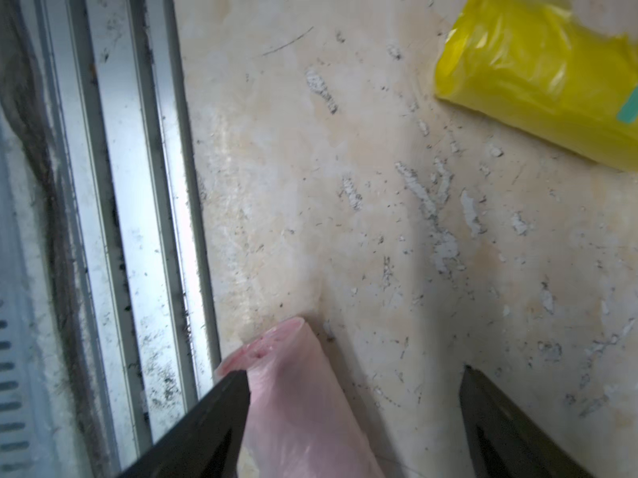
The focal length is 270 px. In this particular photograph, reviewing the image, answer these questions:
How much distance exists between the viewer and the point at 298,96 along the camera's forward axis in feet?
0.524

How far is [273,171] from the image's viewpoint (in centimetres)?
16.3

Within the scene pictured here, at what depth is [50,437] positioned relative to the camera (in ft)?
0.564

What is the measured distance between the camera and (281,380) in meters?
0.136

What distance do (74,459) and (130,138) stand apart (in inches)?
6.88

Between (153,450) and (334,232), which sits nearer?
(153,450)

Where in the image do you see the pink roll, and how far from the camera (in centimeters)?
(305, 414), 13.7 centimeters

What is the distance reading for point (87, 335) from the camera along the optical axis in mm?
170

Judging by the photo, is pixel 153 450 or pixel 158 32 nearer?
pixel 153 450

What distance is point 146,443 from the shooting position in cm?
17.6

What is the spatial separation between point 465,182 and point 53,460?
0.288 meters

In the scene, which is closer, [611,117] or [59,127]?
[611,117]

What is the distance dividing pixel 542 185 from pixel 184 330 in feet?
0.802

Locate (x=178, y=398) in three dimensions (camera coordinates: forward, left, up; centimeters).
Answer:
(17.3, 8.3, -9.0)

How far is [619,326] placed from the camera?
170mm

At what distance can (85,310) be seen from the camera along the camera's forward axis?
16.9 centimetres

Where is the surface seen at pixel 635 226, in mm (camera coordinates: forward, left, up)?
(164, -222, 8)

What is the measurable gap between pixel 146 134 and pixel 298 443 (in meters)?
0.175
